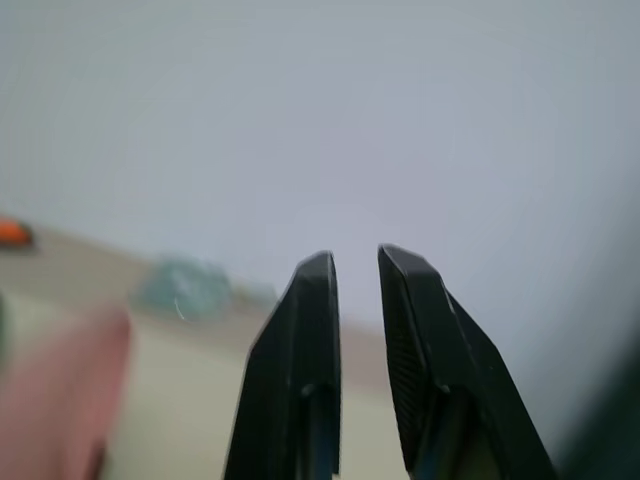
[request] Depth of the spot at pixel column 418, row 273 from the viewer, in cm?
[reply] 7.4 cm.
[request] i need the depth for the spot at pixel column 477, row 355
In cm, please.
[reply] 6.2 cm.
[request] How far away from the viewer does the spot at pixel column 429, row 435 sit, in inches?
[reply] 2.5 in.
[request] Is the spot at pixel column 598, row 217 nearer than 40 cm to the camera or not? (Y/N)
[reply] N.
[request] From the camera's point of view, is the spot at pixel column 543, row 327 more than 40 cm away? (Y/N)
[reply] Y.
